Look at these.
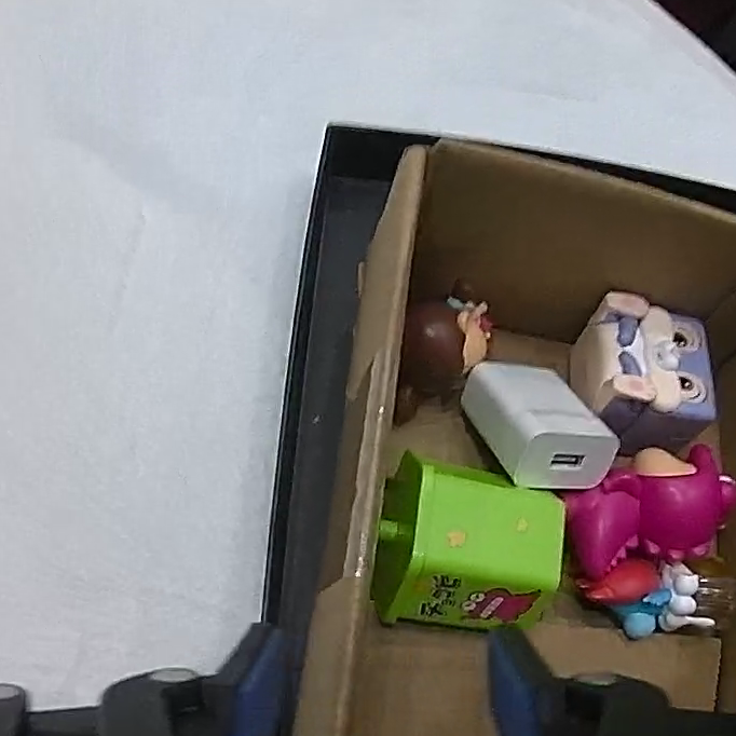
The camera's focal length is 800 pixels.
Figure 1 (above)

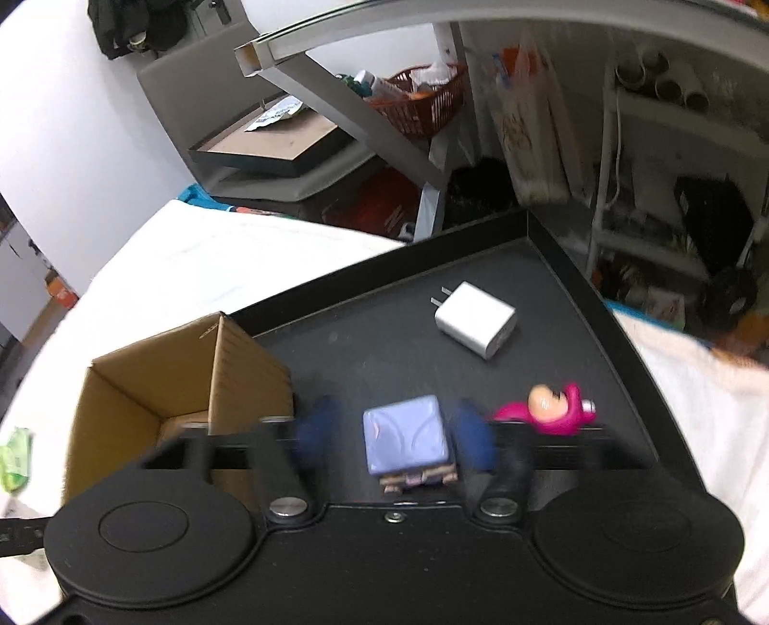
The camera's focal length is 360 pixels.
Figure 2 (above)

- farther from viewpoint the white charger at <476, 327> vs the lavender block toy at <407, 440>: The white charger
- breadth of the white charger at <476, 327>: 0.051 m
